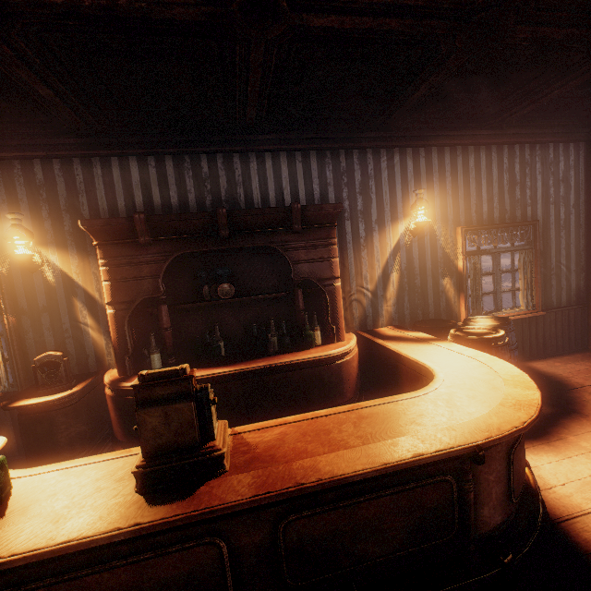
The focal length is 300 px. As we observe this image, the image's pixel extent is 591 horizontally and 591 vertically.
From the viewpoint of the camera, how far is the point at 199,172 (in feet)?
13.3

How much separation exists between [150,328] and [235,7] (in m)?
3.50

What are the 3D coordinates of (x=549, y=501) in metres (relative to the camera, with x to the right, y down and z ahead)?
(2.05, 1.67, 2.38)

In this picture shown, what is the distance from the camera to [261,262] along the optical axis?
425cm

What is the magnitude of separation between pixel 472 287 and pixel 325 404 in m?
3.24

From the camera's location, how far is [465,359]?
301 centimetres

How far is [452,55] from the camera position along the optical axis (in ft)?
9.34

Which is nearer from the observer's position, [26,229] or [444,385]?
[444,385]

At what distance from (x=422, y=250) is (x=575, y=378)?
291cm

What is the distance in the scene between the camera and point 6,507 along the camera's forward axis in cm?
159

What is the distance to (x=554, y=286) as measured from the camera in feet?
17.6

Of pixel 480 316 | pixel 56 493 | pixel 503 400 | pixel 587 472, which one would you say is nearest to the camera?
pixel 56 493

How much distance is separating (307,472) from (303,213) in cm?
305

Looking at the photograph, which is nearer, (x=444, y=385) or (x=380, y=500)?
(x=380, y=500)

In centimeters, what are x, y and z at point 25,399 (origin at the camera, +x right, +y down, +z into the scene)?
(-290, 111, 317)

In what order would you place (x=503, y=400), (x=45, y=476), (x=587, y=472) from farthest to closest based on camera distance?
(x=587, y=472) → (x=503, y=400) → (x=45, y=476)

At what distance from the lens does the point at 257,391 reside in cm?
358

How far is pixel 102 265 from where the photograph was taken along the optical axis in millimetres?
3537

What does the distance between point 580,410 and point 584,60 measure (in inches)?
156

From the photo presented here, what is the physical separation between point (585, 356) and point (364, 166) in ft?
16.8

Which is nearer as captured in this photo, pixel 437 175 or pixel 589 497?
pixel 589 497

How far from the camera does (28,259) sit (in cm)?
356

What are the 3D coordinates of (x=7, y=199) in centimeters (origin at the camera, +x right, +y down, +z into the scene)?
(-355, -118, 364)
